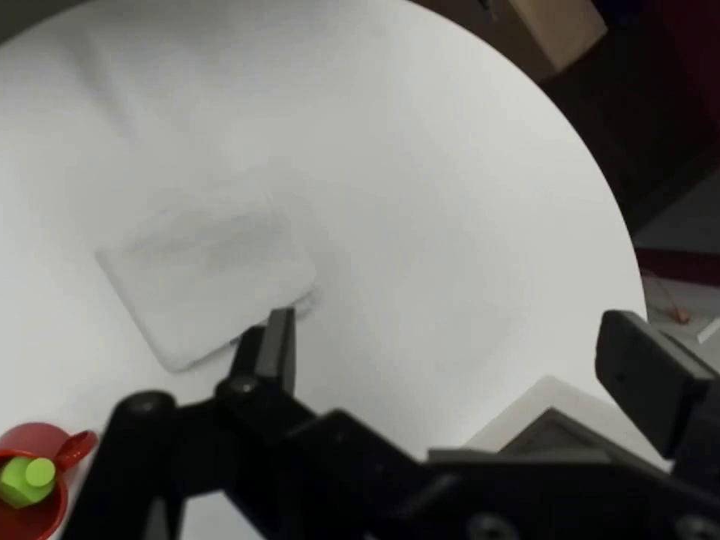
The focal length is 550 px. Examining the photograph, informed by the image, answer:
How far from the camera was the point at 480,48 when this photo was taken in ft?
1.959

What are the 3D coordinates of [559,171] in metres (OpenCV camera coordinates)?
(0.226, -0.112, 0.634)

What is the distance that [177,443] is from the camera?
0.100 meters

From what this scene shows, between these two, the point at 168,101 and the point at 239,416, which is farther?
the point at 168,101

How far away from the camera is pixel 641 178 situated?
62.01 inches

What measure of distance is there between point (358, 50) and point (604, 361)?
48.1 centimetres

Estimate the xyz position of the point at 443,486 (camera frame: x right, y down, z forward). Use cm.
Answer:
(1.2, 3.1, 8.0)

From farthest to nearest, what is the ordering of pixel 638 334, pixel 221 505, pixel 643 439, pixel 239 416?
pixel 221 505 > pixel 643 439 > pixel 638 334 > pixel 239 416

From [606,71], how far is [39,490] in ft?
5.309

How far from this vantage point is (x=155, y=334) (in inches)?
21.14

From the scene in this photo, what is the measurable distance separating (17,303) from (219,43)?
312 mm

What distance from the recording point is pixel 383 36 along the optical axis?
1.860 feet

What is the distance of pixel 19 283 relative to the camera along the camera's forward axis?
50.3 cm

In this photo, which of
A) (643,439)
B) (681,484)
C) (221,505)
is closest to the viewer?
(681,484)

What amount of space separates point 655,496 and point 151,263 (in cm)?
51.3

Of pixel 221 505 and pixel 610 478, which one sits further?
pixel 221 505

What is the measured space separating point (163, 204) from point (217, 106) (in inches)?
4.29

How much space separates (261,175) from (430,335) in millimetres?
252

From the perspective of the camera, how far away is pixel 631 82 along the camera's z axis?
5.114 feet

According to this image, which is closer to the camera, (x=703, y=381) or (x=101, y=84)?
(x=703, y=381)

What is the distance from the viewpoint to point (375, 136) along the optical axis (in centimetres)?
57.6

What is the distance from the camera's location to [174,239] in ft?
1.747

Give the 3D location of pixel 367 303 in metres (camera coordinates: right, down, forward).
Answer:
(0.007, 0.036, 0.592)
